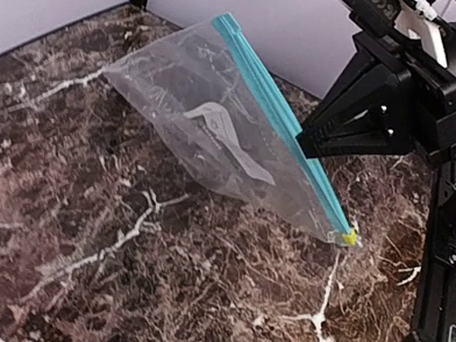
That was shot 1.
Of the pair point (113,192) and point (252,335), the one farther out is point (113,192).
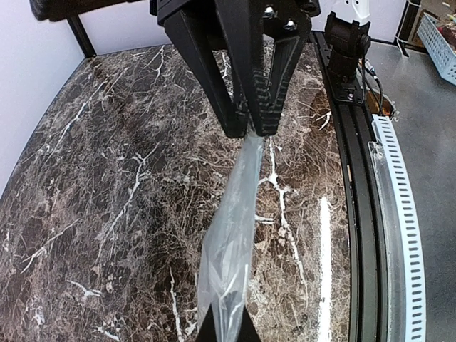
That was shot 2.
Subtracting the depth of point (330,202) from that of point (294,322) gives -76 mm.
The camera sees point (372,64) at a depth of 488 mm.
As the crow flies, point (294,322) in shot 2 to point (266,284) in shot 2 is 63 mm.
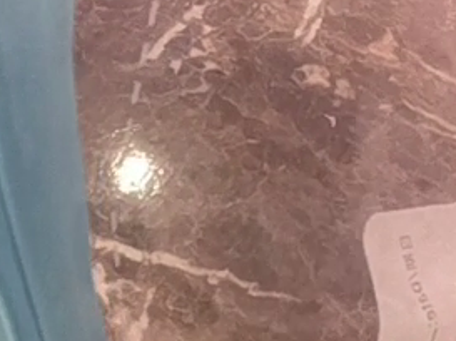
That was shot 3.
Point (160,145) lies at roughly 253 mm from the camera.
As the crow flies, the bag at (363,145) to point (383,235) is 39 mm.
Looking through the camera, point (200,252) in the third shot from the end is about 426 mm away.
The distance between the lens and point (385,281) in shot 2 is 259 mm.
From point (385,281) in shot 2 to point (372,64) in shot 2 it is 499 mm.
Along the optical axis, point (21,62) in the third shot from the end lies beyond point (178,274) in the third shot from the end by 163 mm.
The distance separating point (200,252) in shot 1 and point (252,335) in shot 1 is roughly 107 mm.
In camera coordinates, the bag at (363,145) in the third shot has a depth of 240 mm.
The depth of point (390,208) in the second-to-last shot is 308 mm.
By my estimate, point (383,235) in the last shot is 228 mm from the camera.
